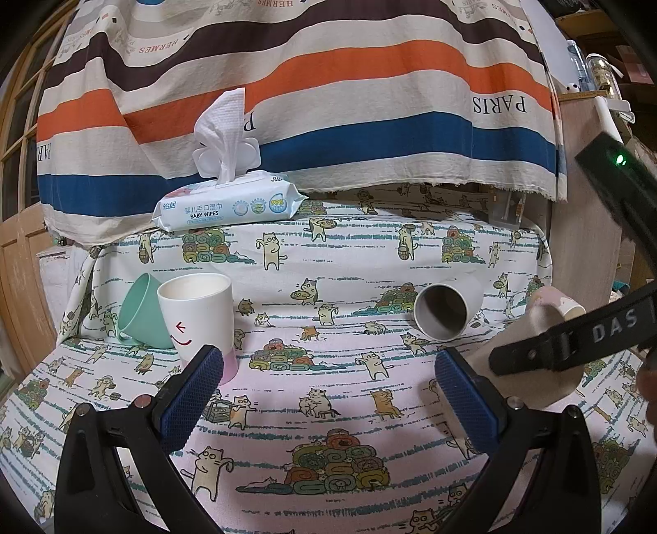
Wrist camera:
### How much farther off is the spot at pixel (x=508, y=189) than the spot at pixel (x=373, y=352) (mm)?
I'd say 49 mm.

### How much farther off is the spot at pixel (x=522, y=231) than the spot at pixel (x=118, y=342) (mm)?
I'd say 137 mm.

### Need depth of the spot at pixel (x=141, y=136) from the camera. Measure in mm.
It's roughly 280 mm from the lens.

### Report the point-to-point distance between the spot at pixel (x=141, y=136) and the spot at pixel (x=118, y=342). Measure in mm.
Roughly 327 mm in a straight line.

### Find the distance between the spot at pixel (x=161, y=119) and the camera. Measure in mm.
The spot at pixel (x=161, y=119) sits about 277 mm away.

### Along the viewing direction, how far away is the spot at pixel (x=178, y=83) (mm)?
Looks like 251 mm.

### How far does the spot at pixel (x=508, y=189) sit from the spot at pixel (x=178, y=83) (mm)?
Around 581 mm, point to point.

